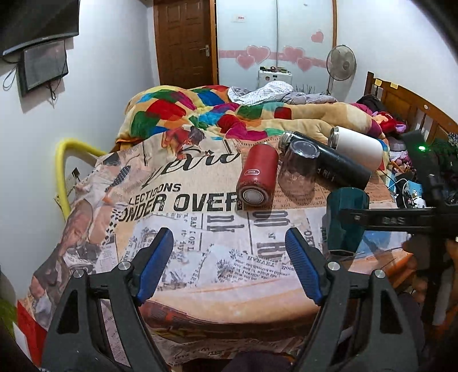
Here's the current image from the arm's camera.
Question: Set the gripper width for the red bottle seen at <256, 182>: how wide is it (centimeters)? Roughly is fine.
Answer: 6

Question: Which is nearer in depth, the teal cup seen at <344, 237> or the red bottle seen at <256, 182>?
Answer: teal cup

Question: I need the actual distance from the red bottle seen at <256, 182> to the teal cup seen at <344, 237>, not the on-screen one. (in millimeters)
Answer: 144

